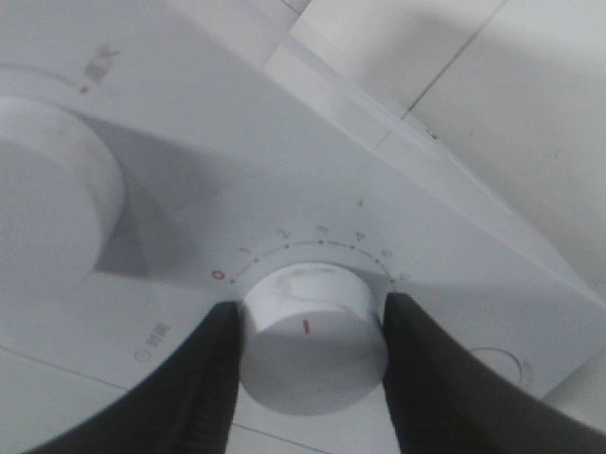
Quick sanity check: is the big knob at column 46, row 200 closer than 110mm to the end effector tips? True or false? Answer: true
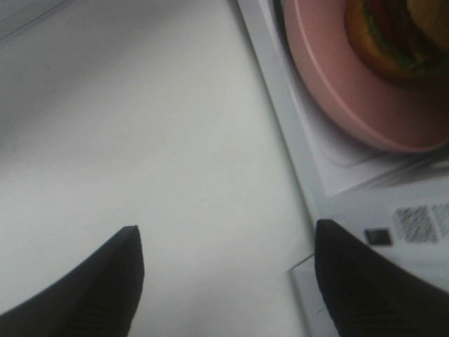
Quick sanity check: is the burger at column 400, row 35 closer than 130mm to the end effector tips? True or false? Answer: false
